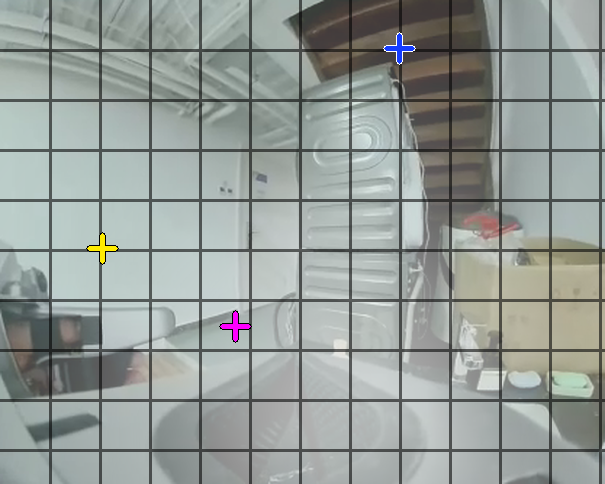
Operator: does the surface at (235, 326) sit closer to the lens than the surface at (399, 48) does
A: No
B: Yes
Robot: A: No
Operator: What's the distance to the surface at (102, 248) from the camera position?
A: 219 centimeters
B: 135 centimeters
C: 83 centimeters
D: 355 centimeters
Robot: B: 135 centimeters
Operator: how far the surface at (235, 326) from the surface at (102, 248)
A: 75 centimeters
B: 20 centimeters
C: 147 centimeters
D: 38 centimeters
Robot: C: 147 centimeters
